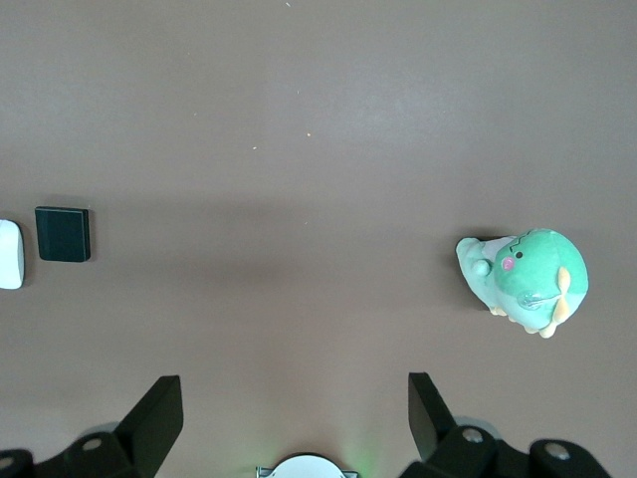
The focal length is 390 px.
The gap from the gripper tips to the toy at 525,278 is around 0.386m.
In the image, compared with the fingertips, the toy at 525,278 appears higher.
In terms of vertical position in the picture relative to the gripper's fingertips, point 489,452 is further down.
